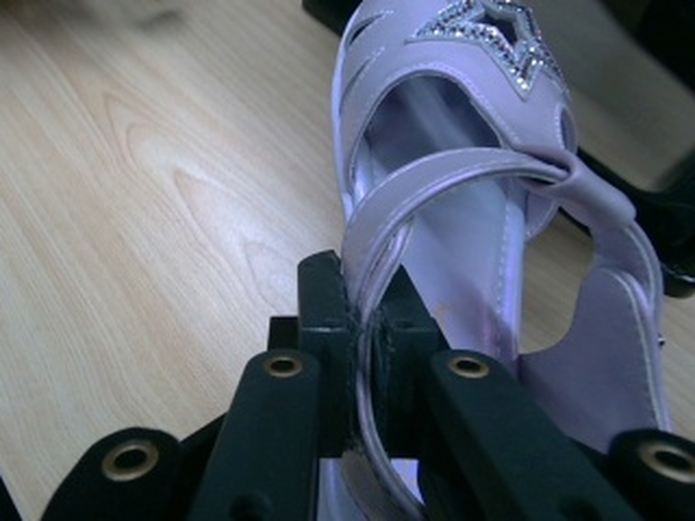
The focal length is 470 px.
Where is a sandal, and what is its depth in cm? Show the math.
Position in the image: (461, 168)
Edge pixels: (344, 259), (654, 259)
Size in pixels = 654 - 344 = 310 px
Physical size ≈ 6.6 cm
Distance from the camera = focal length × physical size / size in pixels = 470 × 6.6 / 310 = 10.0 cm
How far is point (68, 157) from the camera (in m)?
0.248
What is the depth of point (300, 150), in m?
0.249
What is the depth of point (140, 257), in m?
0.222
